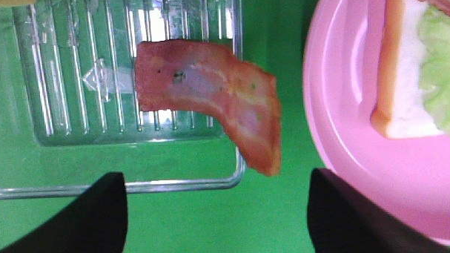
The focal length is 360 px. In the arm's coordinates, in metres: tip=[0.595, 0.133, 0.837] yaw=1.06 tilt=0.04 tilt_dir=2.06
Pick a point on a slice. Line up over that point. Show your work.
Slice: at (183, 75)
Spot straight below the gripper: (209, 103)
Offset right in the picture ≈ -0.015 m
Offset up in the picture ≈ 0.013 m
Picture right, in the arm's axes = (cos(yaw), sin(yaw)) = (cos(1.06), sin(1.06)) = (0.489, 0.872)
Picture up, in the arm's axes = (-sin(yaw), cos(yaw)) = (-0.872, 0.489)
Move = offset right × picture right + offset up × picture up = -0.015 × (0.489, 0.872) + 0.013 × (-0.872, 0.489) = (-0.019, -0.007) m
Goal = tip + move = (0.595, 0.133) + (-0.019, -0.007) = (0.576, 0.126) m
Length of the move = √((-0.019)² + (-0.007)²) = 0.02025 m
Already lined up (within 0.02 m)? 0.02025 ≥ 0.02, so no
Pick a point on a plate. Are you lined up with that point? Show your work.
Plate: at (405, 175)
Spot straight below the gripper: (209, 103)
Offset right in the picture ≈ 0.124 m
Offset up in the picture ≈ -0.047 m
Picture right, in the arm's axes = (cos(yaw), sin(yaw)) = (cos(1.06), sin(1.06)) = (0.489, 0.872)
Picture up, in the arm's axes = (-sin(yaw), cos(yaw)) = (-0.872, 0.489)
Move = offset right × picture right + offset up × picture up = 0.124 × (0.489, 0.872) + (-0.047) × (-0.872, 0.489) = (0.102, 0.085) m
Goal = tip + move = (0.595, 0.133) + (0.102, 0.085) = (0.697, 0.218) m
Length of the move = √(0.102² + 0.085²) = 0.133 m
Lined up (within 0.02 m)? 0.133 ≥ 0.02, so no
